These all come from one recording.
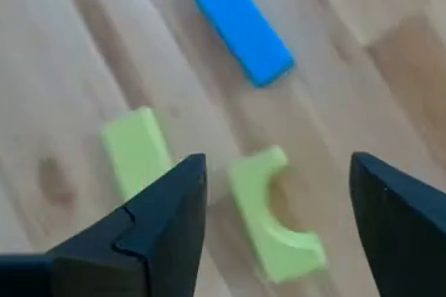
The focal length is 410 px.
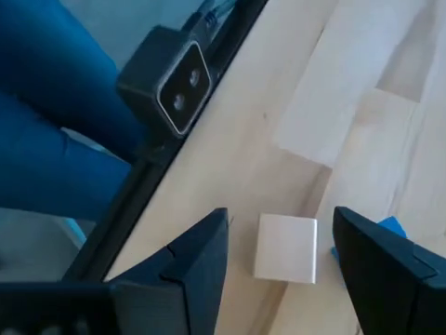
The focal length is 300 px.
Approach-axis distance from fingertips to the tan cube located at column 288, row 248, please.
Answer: 2.6 centimeters
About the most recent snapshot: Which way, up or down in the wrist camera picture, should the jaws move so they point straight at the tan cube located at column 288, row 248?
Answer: down
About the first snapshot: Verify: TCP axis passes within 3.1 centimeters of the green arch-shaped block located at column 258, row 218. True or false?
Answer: false
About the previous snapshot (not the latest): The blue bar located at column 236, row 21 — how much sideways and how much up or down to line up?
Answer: left by 1.3 centimeters, up by 1.8 centimeters
